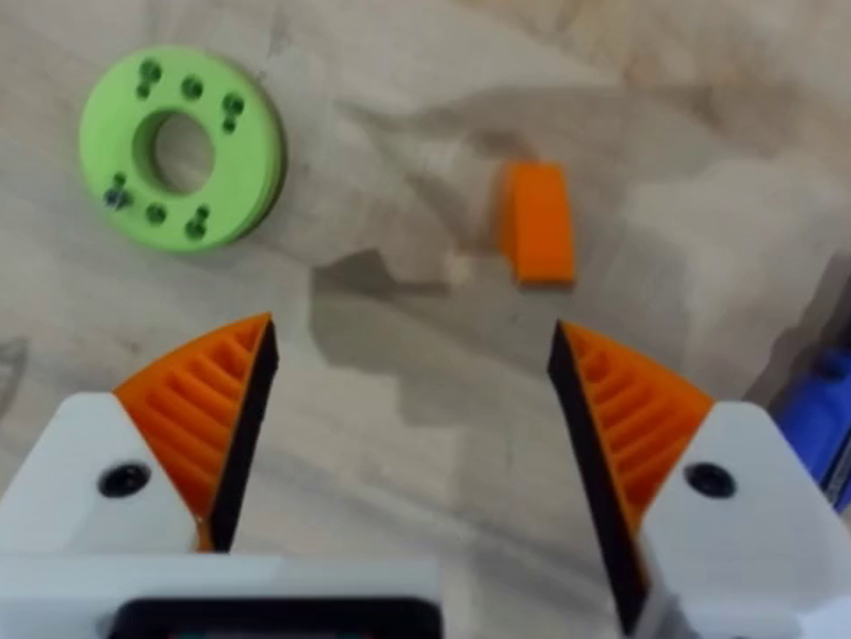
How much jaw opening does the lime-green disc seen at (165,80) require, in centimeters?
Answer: 9.0 cm
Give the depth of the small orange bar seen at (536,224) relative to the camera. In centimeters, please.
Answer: 23.5 cm
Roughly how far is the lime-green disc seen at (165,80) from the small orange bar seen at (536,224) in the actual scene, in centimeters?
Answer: 17.2 cm
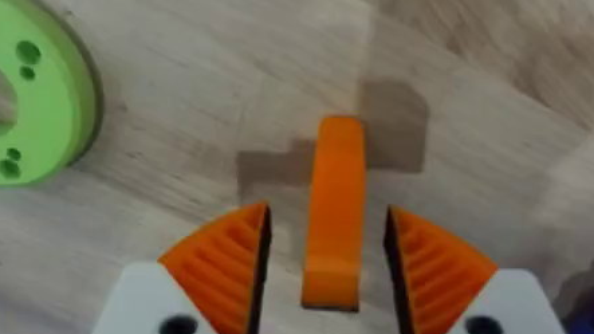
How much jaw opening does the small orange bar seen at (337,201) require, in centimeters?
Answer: 2.0 cm
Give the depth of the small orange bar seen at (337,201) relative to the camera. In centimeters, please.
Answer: 17.6 cm
